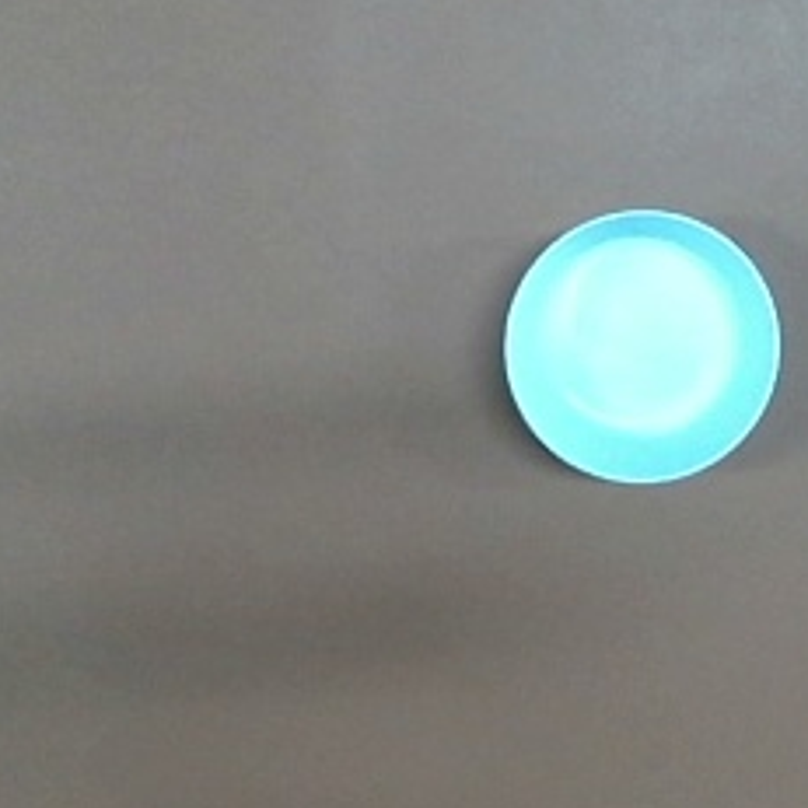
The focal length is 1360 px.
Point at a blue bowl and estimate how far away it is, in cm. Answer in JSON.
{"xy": [645, 348], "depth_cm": 62.0}
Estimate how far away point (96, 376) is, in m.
0.629
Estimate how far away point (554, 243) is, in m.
0.616
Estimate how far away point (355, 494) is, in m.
0.640
